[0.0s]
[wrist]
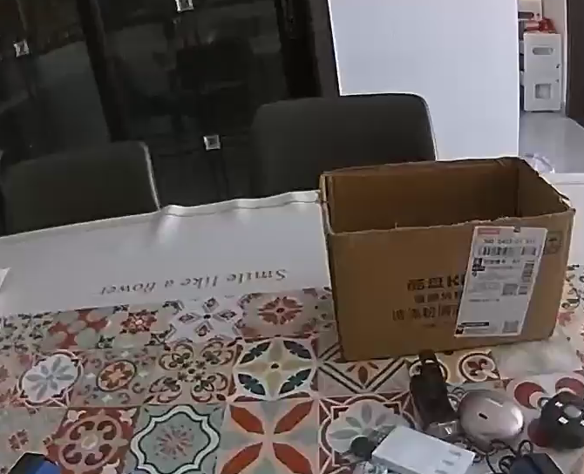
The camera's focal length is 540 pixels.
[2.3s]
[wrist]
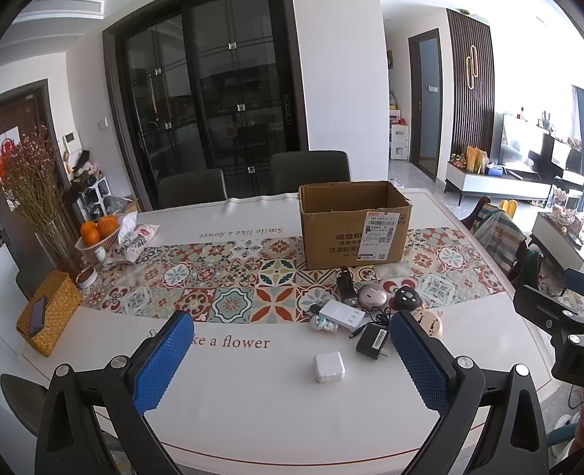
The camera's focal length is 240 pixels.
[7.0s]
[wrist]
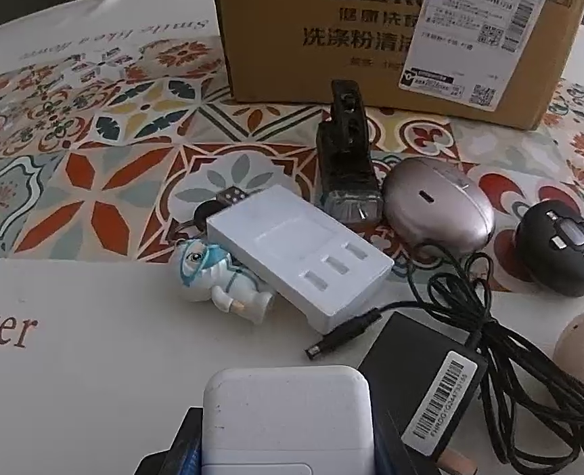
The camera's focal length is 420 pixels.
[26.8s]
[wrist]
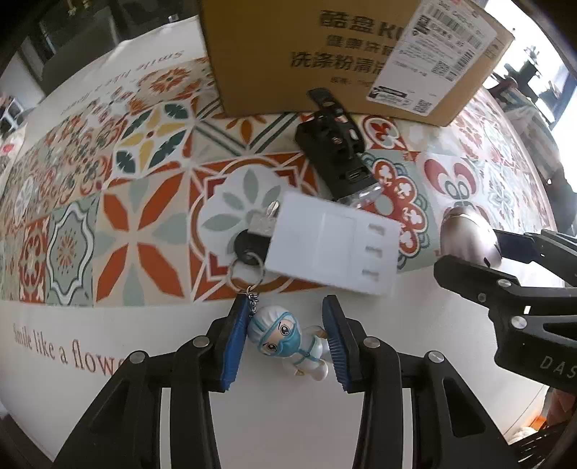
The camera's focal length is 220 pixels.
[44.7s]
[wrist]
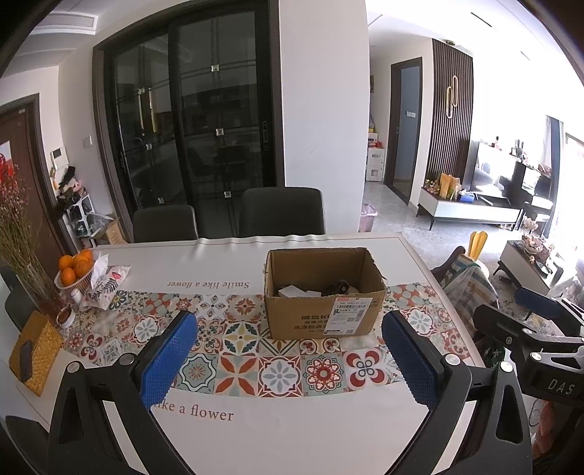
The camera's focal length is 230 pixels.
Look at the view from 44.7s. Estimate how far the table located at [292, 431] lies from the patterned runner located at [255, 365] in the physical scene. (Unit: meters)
0.17 meters
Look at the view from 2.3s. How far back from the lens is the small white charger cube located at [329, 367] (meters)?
0.32 meters
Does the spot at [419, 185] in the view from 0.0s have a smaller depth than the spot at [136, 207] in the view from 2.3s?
Yes
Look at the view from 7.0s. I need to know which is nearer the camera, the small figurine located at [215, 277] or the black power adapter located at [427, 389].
The black power adapter
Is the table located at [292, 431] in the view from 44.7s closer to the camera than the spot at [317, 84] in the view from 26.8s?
No
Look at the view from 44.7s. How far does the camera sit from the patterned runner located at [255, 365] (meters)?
0.43 meters
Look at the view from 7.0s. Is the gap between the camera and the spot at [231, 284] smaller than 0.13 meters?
No
